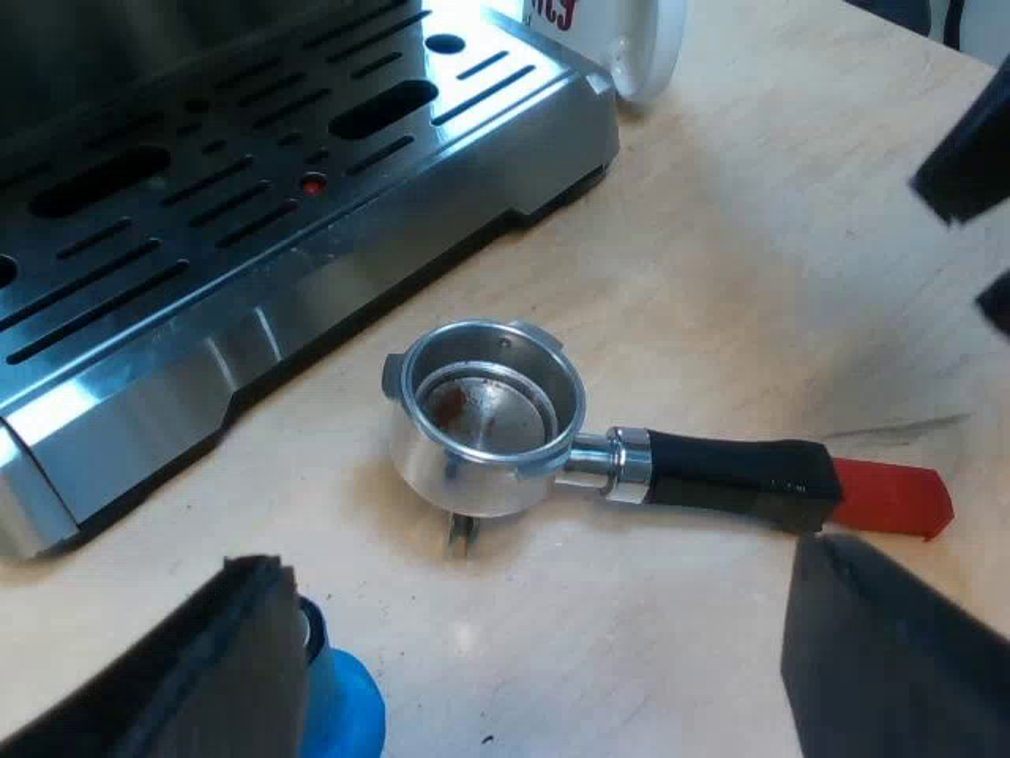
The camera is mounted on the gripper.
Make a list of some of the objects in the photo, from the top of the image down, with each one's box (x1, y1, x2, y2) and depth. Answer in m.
silver espresso machine: [0, 0, 619, 559], 0.354 m
metal portafilter: [382, 321, 841, 538], 0.317 m
blue tool: [300, 597, 385, 758], 0.269 m

